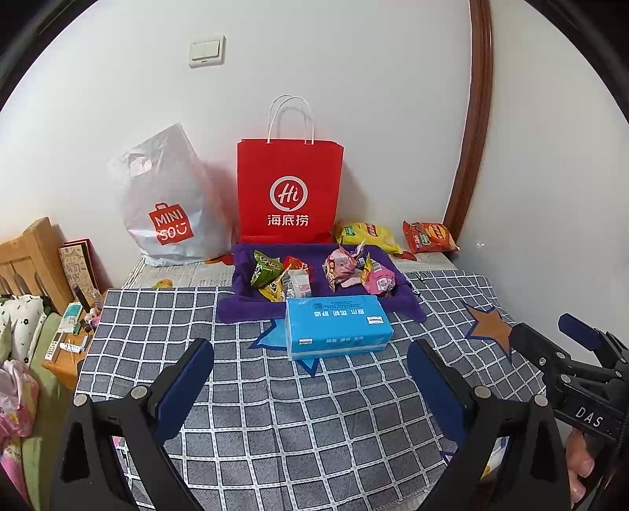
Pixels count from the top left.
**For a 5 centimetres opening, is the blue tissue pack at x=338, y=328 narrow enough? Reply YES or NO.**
NO.

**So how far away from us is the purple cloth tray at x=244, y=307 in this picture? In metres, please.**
0.390 metres, roughly.

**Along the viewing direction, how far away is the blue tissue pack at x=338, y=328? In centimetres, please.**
34.1 centimetres, roughly.

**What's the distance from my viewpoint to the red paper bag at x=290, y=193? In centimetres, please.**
I'd say 52.3 centimetres.

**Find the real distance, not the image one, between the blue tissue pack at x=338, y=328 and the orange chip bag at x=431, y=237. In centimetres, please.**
Estimated: 52.6 centimetres.

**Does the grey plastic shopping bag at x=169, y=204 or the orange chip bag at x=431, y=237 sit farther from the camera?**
The orange chip bag is further away.

